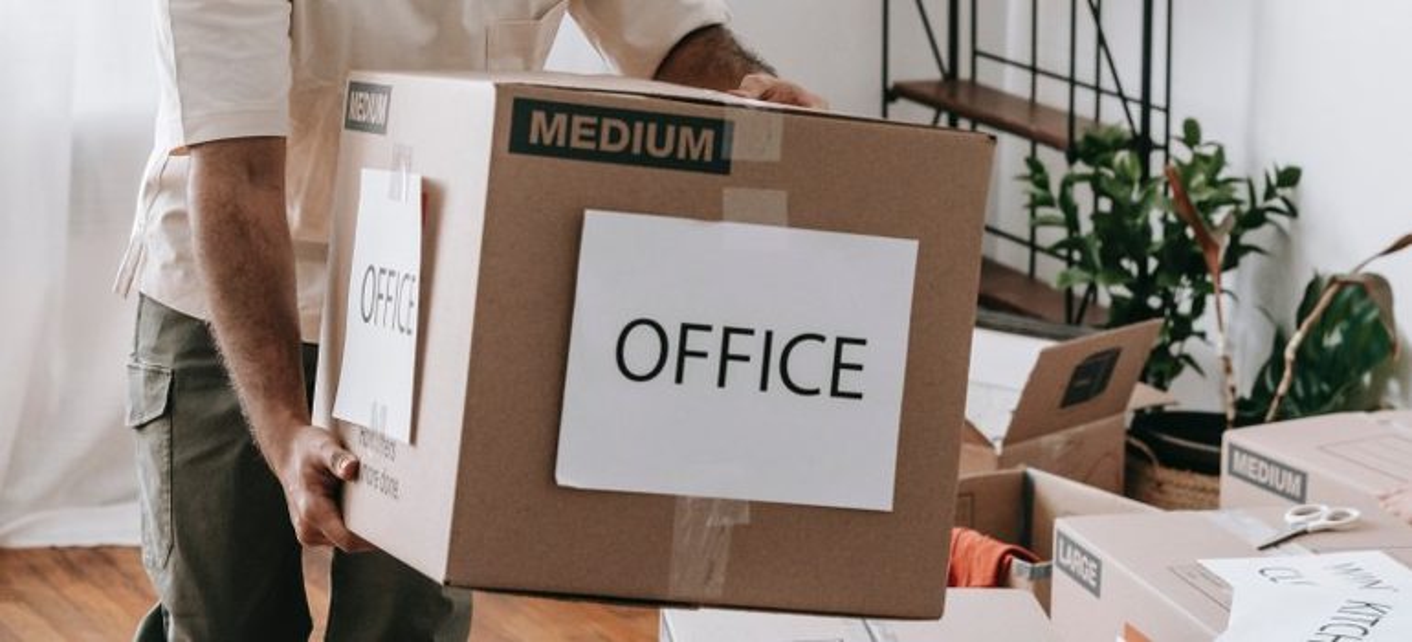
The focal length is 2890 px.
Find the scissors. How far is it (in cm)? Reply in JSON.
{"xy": [1312, 521], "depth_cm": 336.0}
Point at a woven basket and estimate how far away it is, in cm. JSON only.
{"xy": [1167, 483], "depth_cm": 465.7}
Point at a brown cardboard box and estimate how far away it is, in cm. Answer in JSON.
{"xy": [525, 343], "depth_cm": 246.8}
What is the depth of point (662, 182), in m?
2.461
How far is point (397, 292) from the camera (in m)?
2.577
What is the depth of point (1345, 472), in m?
3.653
